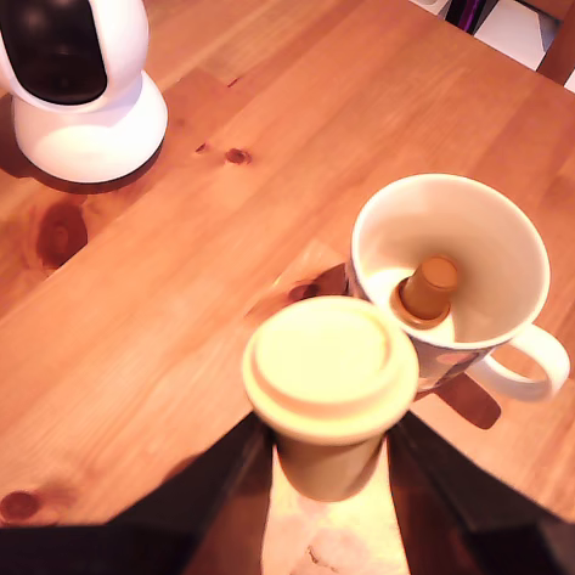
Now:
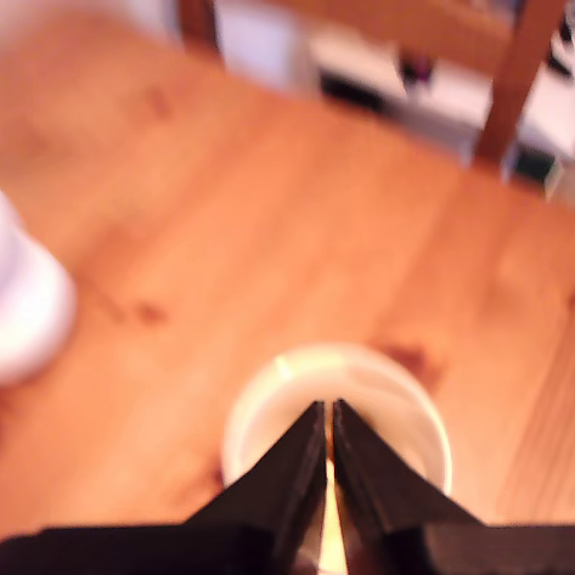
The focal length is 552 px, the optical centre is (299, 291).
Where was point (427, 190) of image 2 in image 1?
[502, 89]
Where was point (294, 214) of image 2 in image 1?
[377, 90]
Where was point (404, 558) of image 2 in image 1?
on the gripper
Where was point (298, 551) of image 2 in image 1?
on the gripper
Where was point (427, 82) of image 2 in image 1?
[467, 36]
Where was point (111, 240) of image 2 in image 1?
[201, 85]
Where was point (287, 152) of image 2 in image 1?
[373, 35]
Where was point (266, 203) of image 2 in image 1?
[351, 76]
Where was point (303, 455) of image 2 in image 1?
on the gripper
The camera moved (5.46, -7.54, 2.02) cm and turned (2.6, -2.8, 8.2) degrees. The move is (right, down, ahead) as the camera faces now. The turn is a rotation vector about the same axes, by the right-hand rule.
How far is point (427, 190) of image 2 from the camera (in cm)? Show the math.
Match in image 1: (502, 89)
Lens distortion: small
Corrected for the turn = (502, 89) rotated by (-2.6, 2.8, -8.2) degrees = (500, 85)
Disparity in y = 85 - 190 = -105 px
Pixels from centre = 85 - 291 = -206 px
Depth = (focal length * move down - pixels from centre * move ahead) / disparity = (552 * (-7.54) - (-206) * 2.02) / (-105) = (-4162.08 - (-416.12)) / (-105) = -3745.96 / (-105) = 35.7 cm
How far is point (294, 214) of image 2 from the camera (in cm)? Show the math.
Match in image 1: (377, 90)
Lens distortion: small
Corrected for the turn = (377, 90) rotated by (-2.6, 2.8, -8.2) degrees = (376, 106)
Disparity in y = 106 - 214 = -108 px
Pixels from centre = 106 - 291 = -185 px
Depth = (focal length * move down - pixels from centre * move ahead) / disparity = (552 * (-7.54) - (-185) * 2.02) / (-108) = (-4162.08 - (-373.7)) / (-108) = -3788.38 / (-108) = 35.1 cm
